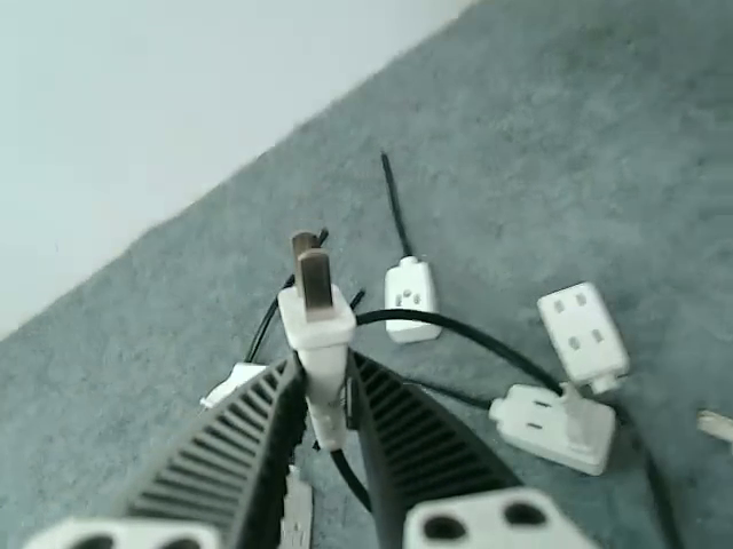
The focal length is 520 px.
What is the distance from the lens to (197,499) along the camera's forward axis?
0.081 m

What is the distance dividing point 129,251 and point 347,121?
0.252 m

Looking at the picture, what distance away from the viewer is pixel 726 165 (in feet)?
1.008

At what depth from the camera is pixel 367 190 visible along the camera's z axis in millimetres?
427

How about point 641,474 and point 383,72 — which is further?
point 383,72

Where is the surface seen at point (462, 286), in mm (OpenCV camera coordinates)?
(64, 7, 336)

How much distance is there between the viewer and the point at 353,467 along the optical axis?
0.295 meters

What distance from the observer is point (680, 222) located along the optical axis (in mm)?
299

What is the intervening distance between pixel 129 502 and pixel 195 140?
17.87 inches

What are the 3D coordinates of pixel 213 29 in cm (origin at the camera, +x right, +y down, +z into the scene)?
(-12.6, -20.7, 43.5)

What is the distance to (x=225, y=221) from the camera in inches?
19.03

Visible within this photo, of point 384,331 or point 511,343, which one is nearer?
point 511,343

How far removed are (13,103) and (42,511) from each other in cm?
31.1

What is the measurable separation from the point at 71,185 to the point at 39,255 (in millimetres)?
80

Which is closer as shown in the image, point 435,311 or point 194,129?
point 435,311

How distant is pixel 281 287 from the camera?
40.3 cm

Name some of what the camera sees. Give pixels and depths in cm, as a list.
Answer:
- free outlet socket [409,300]: 32.2 cm

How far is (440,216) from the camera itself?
0.378 m
